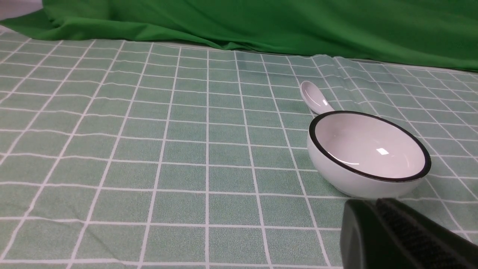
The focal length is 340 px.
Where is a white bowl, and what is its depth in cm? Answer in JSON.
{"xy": [368, 153], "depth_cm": 35.6}
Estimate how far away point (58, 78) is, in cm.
45.1
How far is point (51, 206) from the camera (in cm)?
28.3
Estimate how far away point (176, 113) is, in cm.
41.5
